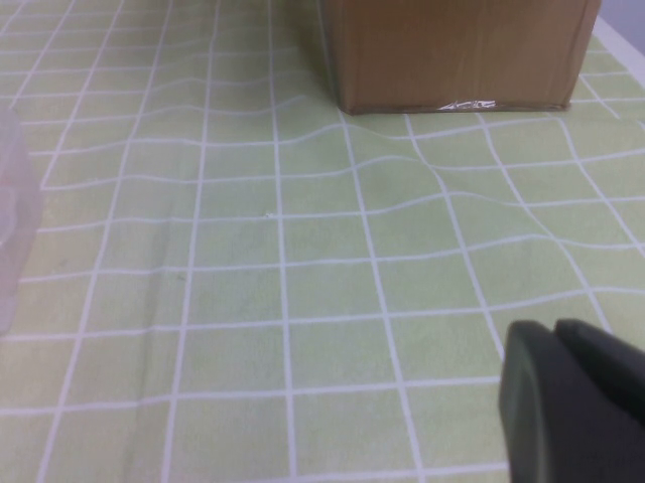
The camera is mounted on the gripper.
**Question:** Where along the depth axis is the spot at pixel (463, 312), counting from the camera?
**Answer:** around 11.5 inches

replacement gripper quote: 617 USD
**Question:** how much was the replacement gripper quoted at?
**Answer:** 617 USD

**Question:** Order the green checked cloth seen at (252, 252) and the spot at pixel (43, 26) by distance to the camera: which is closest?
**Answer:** the green checked cloth seen at (252, 252)

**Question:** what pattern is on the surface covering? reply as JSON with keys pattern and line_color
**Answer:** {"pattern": "grid", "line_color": "white"}

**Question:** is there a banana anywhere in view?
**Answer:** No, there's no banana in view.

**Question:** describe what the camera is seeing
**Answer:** A green cloth with a white grid covers a surface, with a brown box at the top, a dark object at the lower right and a pale object at the left edge.

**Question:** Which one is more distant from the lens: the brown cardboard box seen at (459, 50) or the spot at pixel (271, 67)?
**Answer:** the spot at pixel (271, 67)

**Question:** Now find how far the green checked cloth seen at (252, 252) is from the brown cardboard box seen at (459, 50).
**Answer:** around 7.9 inches

